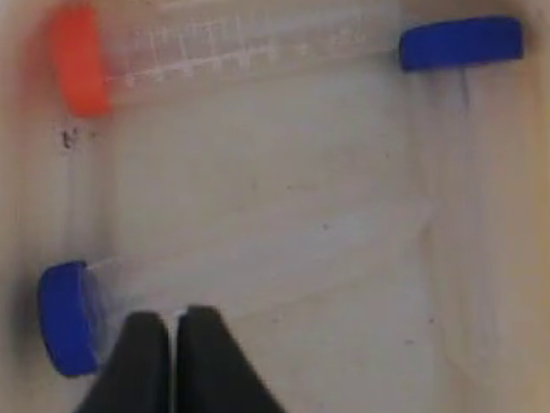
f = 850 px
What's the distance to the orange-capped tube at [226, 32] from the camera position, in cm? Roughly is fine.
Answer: 27 centimetres
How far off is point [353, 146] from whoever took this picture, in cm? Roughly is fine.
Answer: 28 centimetres
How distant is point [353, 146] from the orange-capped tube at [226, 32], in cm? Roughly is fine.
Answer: 5 centimetres
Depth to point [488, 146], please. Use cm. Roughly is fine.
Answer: 28 centimetres
